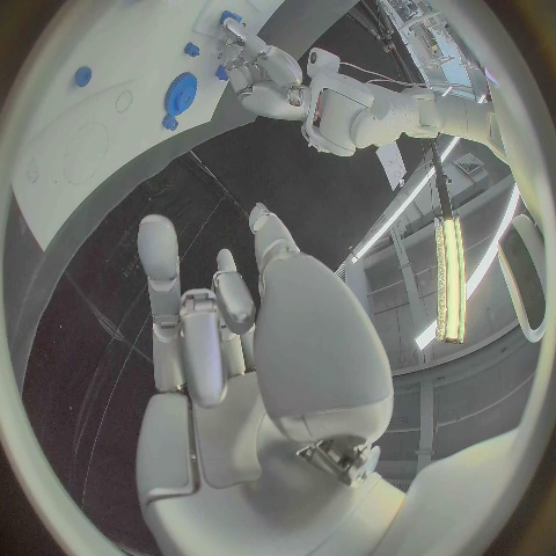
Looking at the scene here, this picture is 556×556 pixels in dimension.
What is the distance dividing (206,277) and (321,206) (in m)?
0.821

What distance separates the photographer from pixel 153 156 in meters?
0.204

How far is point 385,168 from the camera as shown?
2.861 ft

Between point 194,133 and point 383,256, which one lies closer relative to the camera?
point 194,133

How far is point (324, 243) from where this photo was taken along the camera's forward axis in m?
1.136

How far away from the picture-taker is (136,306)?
0.521 meters

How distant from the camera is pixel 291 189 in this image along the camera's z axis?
956mm

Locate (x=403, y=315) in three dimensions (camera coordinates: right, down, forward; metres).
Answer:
(2.293, 0.542, 2.135)

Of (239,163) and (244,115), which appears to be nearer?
(244,115)

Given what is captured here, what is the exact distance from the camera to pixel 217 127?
0.362 meters

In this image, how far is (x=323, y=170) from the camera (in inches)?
35.52

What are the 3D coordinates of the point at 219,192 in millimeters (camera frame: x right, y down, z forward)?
(-318, -403, 852)

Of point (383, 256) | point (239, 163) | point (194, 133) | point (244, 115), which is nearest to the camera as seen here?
point (194, 133)

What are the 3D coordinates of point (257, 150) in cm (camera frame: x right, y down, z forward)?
(-9.1, -62.1, 83.2)

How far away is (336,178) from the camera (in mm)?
926

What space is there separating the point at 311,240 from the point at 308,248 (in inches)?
2.09

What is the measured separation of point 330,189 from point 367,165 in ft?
1.074

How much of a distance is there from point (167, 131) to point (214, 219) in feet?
2.125

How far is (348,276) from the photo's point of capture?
6.967 ft

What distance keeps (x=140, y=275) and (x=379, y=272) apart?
3.316m

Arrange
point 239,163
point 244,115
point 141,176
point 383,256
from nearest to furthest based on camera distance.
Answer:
1. point 141,176
2. point 244,115
3. point 239,163
4. point 383,256

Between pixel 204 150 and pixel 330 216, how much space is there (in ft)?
3.009
